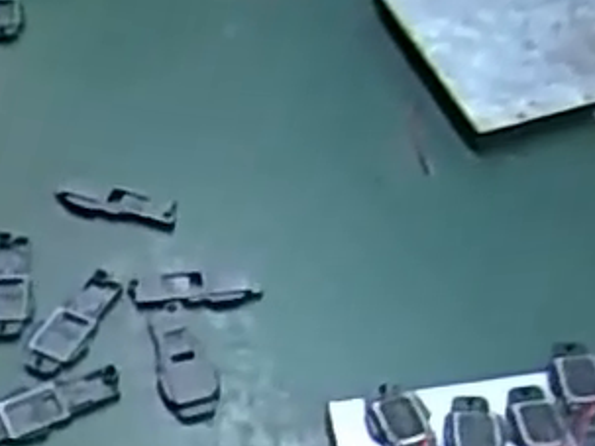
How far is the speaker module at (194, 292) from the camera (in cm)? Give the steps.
Edge pixels: (127, 289), (262, 290)
True span ≈ 4.1 cm
Apparent span = √((262 − 127)² + (290 − 289)²) = 135 px
Focal length ≈ 1280 px
Depth = focal length × true span / apparent span = 1280 × 4.1 / 135 = 38.9 cm
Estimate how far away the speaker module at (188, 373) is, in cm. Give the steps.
Edge pixels: (176, 310), (193, 423)
True span ≈ 3.3 cm
Apparent span = √((193 − 176)² + (423 − 310)²) = 114 px
Depth = focal length × true span / apparent span = 1280 × 3.3 / 114 = 37.1 cm
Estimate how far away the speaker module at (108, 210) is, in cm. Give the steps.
Edge pixels: (54, 195), (177, 216)
True span ≈ 4.0 cm
Apparent span = √((177 − 54)² + (216 − 195)²) = 125 px
Depth = focal length × true span / apparent span = 1280 × 4.0 / 125 = 41.0 cm
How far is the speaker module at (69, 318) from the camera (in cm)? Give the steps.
Edge pixels: (119, 282), (29, 372)
True span ≈ 3.8 cm
Apparent span = √((119 − 29)² + (372 − 282)²) = 127 px
Depth = focal length × true span / apparent span = 1280 × 3.8 / 127 = 38.3 cm
